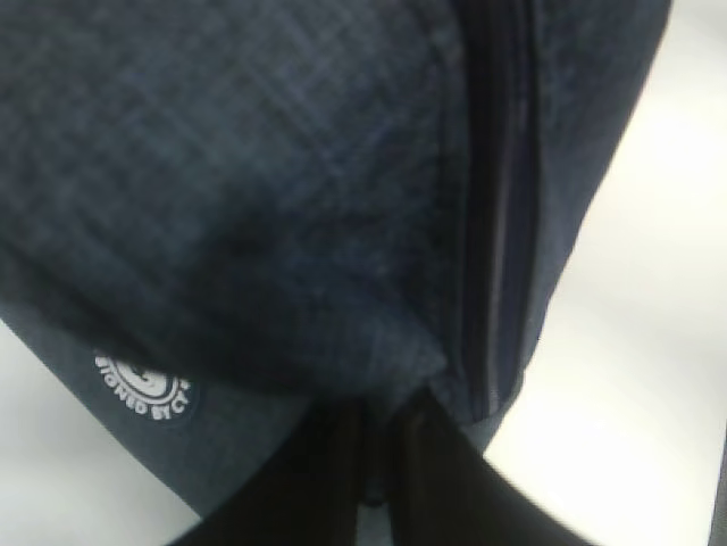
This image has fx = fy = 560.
| the spot at (685,249) depth (from camera) | 0.304 m |
| the spot at (617,404) range from camera | 0.247 m |
| viewer distance to the spot at (712,216) | 0.322 m |
| the spot at (415,474) camera depth | 0.078 m |
| measured depth of the spot at (683,222) | 0.314 m |
| viewer distance to the spot at (700,280) | 0.295 m |
| viewer distance to the spot at (643,256) | 0.296 m |
